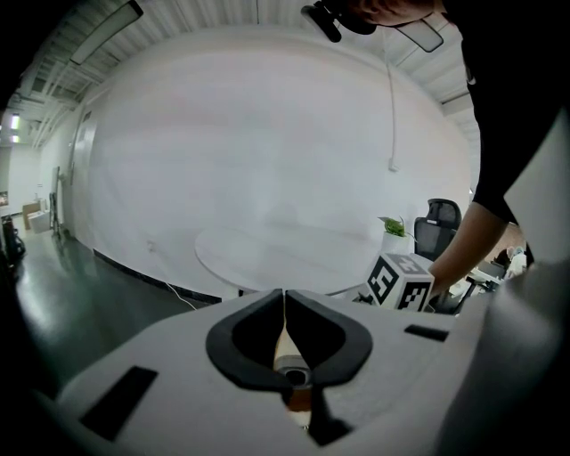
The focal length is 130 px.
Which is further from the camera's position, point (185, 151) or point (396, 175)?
point (396, 175)

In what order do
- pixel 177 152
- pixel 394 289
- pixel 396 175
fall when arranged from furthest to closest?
pixel 396 175 → pixel 177 152 → pixel 394 289

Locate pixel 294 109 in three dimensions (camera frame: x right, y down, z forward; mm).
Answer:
(69, -763, 701)

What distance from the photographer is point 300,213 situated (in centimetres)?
83.0

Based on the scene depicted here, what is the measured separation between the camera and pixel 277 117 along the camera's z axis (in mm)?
706

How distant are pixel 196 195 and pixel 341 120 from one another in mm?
1087

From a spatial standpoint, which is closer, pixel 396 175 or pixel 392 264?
pixel 392 264

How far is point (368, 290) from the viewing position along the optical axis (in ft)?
0.571

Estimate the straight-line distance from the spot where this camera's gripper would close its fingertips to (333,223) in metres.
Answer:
0.816

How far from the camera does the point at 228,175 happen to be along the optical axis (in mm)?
756

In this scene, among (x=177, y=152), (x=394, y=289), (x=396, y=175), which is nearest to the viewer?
(x=394, y=289)

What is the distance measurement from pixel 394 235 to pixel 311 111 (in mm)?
889

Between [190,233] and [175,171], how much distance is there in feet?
1.436

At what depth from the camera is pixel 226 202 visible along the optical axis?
2.581 ft

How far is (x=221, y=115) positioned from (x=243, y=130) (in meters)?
0.202

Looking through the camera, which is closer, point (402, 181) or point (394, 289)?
point (394, 289)

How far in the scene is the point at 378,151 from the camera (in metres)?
0.784

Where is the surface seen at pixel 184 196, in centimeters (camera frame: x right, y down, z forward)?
(-65.0, -20.3, 75.7)

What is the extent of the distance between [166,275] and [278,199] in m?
1.069

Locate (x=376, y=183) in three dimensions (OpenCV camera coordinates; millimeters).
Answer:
(661, -310, 826)

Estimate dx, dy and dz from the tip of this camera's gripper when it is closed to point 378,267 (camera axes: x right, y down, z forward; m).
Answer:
(0.125, 0.004, 0.053)

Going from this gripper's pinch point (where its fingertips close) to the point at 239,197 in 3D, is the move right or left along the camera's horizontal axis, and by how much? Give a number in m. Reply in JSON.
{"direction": "left", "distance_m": 0.280}

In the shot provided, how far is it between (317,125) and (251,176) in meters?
0.544

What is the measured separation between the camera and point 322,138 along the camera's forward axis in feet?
2.463

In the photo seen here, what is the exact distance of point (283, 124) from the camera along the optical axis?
718mm

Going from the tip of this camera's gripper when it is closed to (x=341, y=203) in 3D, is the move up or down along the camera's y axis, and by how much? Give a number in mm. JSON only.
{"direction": "up", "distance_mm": 209}

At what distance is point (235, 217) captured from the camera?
0.807 metres
